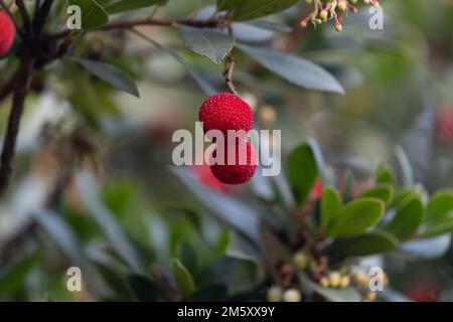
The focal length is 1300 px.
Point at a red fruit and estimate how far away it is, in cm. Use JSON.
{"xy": [225, 114], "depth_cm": 53.2}
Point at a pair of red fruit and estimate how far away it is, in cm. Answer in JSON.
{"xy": [223, 122], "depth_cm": 53.2}
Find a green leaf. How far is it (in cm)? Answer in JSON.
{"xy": [295, 69], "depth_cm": 61.3}
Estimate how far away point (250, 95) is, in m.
0.814
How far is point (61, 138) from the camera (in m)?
0.769
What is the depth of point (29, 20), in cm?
58.3
